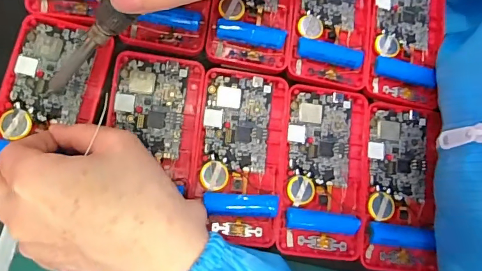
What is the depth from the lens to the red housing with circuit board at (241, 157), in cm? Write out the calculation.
Opposite edges: (248, 73), (232, 243)
True size across the line of sight ≈ 12.1 cm
Size in pixels = √((248 − 232)² + (243 − 73)²) = 171 px
Focal length ≈ 410 px
Depth = focal length × true size ÷ size in pixels = 410 × 12.1 ÷ 171 = 29.0 cm
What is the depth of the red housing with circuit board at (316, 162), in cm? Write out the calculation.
Opposite edges: (332, 90), (318, 259)
True size across the line of sight ≈ 12.3 cm
Size in pixels = √((332 − 318)² + (259 − 90)²) = 170 px
Depth = focal length × true size ÷ size in pixels = 410 × 12.3 ÷ 170 = 29.7 cm
